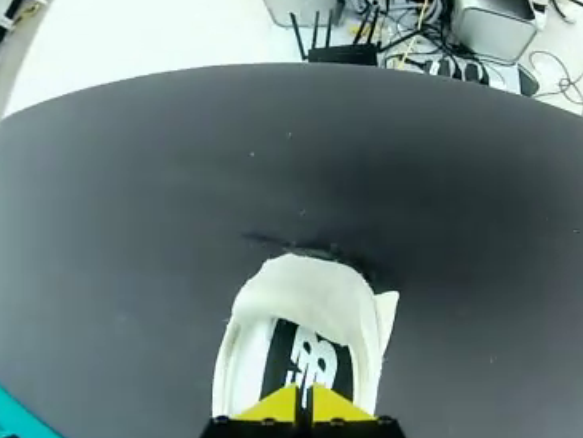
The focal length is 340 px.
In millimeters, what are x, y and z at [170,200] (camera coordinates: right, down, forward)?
(-98, -17, 262)

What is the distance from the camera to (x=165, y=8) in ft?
4.269

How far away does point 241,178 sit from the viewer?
0.816 ft

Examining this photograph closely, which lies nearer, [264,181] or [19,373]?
[264,181]

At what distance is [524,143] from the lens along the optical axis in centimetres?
20.4

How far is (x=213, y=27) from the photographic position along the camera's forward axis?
120.7 cm

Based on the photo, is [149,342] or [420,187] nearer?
[420,187]

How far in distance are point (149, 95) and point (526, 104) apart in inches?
12.75

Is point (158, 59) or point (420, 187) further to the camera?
point (158, 59)

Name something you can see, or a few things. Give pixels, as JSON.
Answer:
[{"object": "shoe", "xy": [296, 318]}]

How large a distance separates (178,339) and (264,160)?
155mm

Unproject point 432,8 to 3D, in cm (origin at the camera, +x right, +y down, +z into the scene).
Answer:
(40.1, -64.0, 79.4)

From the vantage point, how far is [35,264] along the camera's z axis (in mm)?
301

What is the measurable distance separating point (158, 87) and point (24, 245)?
247mm

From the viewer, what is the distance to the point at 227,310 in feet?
0.782

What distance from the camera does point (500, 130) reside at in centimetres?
20.9

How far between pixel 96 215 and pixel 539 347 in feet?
1.278

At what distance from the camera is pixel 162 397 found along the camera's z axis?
244mm
